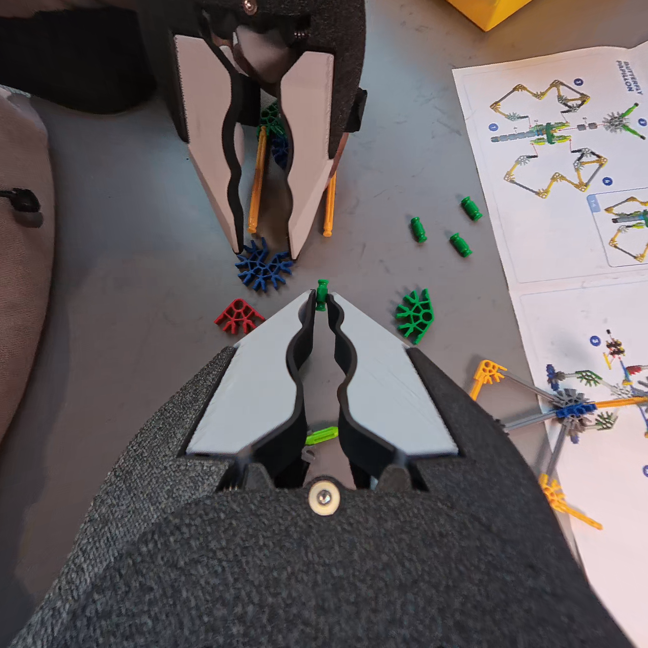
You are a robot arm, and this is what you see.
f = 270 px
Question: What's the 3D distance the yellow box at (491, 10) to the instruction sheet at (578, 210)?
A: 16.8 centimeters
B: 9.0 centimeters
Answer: A

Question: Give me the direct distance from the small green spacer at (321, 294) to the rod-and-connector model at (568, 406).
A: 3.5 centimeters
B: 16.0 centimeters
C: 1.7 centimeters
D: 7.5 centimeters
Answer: B

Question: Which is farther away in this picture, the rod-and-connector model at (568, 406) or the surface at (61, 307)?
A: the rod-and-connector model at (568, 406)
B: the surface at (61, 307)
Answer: B

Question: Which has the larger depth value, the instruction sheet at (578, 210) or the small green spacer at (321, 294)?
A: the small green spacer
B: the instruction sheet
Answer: B

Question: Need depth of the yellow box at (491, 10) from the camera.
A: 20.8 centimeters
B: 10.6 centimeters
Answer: A

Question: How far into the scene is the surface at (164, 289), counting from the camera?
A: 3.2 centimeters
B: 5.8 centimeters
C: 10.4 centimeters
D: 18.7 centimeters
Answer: D

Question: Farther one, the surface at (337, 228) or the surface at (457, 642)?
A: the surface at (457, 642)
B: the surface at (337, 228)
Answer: B

